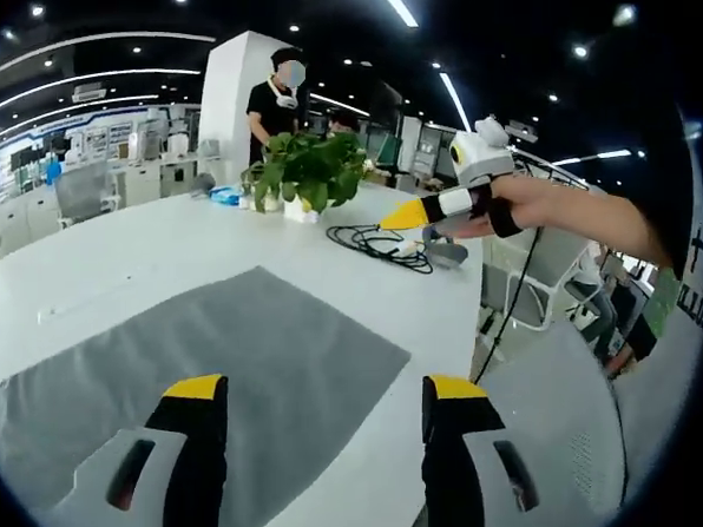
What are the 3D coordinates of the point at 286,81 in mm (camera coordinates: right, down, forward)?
(-412, -1213, 1307)

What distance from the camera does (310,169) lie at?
64.6 centimetres

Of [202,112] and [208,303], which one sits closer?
[208,303]

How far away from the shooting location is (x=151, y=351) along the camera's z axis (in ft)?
0.79

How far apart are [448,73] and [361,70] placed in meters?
1.60

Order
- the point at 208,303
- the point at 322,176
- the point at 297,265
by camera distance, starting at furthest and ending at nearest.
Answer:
1. the point at 322,176
2. the point at 297,265
3. the point at 208,303

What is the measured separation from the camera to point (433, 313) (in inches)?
18.15

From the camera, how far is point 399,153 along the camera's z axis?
1888 mm

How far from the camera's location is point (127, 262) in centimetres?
39.4

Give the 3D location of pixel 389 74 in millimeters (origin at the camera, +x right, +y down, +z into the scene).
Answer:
(782, -3518, 3677)

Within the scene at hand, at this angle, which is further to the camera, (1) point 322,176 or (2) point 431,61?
(2) point 431,61

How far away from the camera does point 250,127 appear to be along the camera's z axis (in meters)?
1.34

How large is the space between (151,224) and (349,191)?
618 mm

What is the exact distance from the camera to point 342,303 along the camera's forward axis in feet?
1.43

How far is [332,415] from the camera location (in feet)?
0.79

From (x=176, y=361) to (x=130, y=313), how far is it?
14.8 centimetres

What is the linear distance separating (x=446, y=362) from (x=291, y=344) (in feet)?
0.77

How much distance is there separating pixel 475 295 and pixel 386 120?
5.714 ft

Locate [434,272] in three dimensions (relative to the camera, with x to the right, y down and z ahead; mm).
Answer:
(214, 24, 620)

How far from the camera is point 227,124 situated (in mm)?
2491

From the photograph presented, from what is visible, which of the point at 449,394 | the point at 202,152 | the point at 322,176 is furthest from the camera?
the point at 202,152

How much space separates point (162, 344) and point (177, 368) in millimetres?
52

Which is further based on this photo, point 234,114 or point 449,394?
point 234,114
